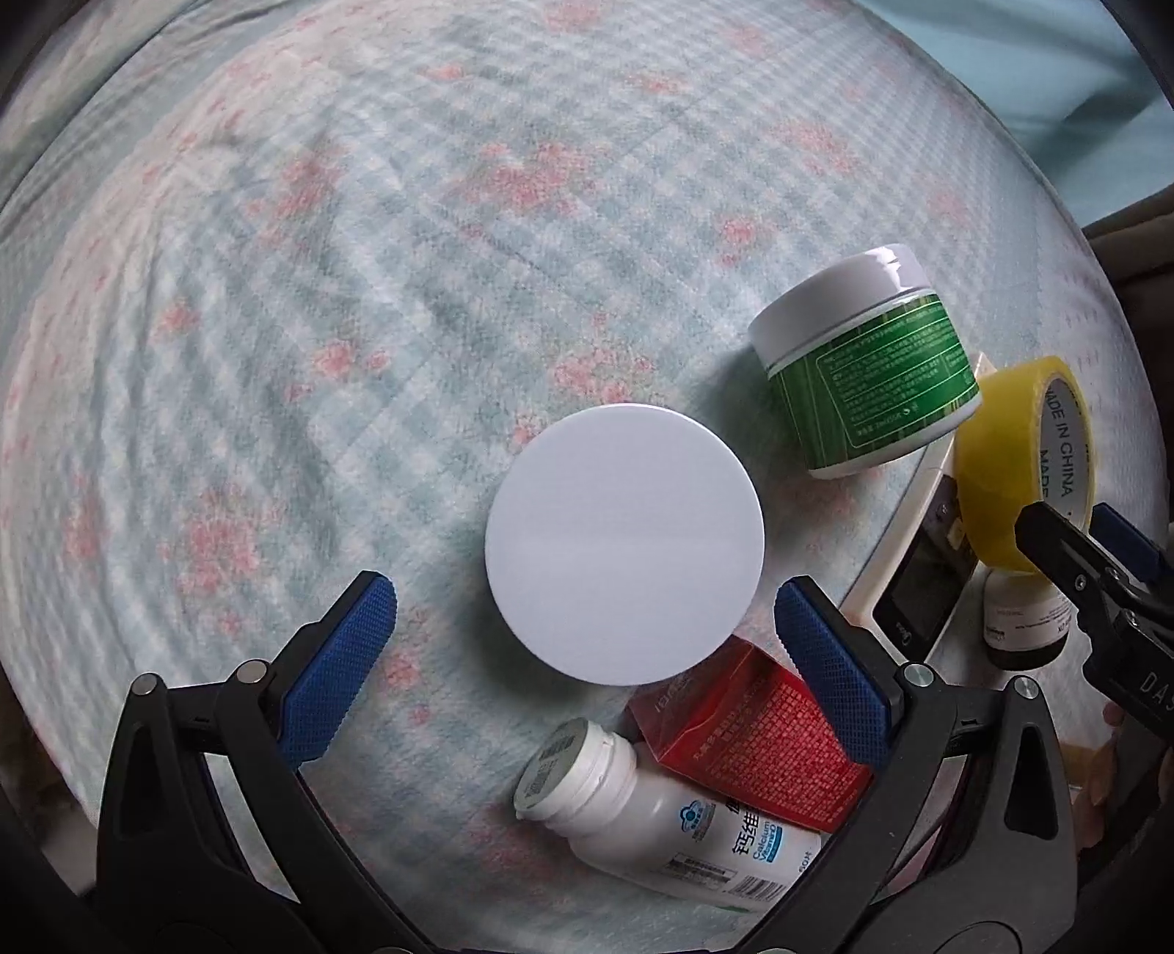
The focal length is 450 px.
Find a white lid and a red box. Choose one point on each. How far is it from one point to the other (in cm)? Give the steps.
White lid: at (625, 538), depth ~ 10.1 cm
Red box: at (735, 723), depth ~ 10.1 cm
Gap in the image plane ~ 6.2 cm
Depth gap = 10.1 - 10.1 = 0.0 cm
Straight-line distance = sqrt(gap in the image plane**2 + depth gap**2) = sqrt(6.2**2 + 0.0**2) = 6.2 cm
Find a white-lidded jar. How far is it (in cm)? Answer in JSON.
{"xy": [862, 352], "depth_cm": 10.3}
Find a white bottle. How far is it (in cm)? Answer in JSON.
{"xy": [637, 823], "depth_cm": 9.2}
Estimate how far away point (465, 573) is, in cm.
13.4
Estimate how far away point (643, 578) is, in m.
0.101
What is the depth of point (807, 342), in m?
0.113
